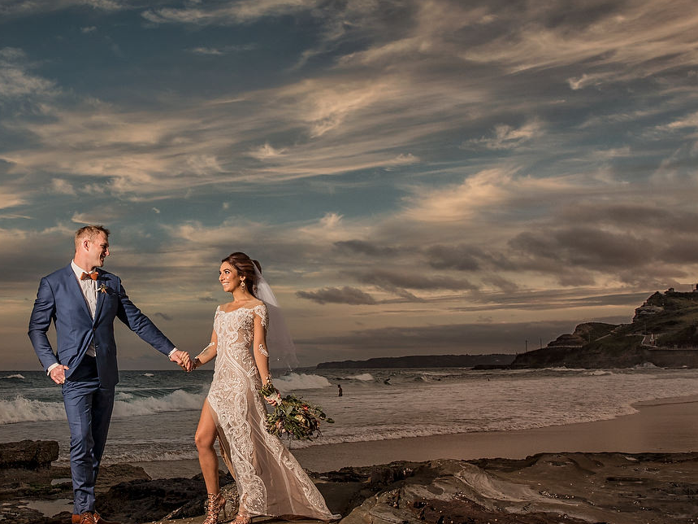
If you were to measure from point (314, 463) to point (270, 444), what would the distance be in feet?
19.5

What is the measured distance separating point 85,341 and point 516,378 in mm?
67127

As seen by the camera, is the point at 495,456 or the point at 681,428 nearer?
the point at 495,456

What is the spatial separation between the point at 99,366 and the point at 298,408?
1.82 meters

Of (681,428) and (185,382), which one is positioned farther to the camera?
(185,382)

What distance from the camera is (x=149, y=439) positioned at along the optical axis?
55.5ft

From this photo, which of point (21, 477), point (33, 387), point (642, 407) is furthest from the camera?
point (33, 387)

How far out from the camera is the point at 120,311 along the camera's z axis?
6.83 meters

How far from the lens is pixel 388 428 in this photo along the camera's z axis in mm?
18479

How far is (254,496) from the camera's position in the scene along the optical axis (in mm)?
6377

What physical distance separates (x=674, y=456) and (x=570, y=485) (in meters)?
3.49

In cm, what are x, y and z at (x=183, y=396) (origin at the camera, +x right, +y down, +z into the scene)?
(-779, 633, 3383)

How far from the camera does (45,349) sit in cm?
630

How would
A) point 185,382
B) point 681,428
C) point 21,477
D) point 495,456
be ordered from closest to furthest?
point 21,477 → point 495,456 → point 681,428 → point 185,382

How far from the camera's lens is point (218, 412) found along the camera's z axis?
650 cm

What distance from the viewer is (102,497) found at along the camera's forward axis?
885cm

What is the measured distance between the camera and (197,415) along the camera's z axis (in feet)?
86.7

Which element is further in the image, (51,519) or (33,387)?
(33,387)

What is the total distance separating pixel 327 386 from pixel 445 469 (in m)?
46.8

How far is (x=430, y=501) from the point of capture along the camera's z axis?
21.4 ft

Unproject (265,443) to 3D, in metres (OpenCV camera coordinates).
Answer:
(-0.75, 1.61, 6.50)

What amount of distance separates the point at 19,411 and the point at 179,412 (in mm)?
6133

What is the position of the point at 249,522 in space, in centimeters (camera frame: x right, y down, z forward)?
(-86, 222, 624)
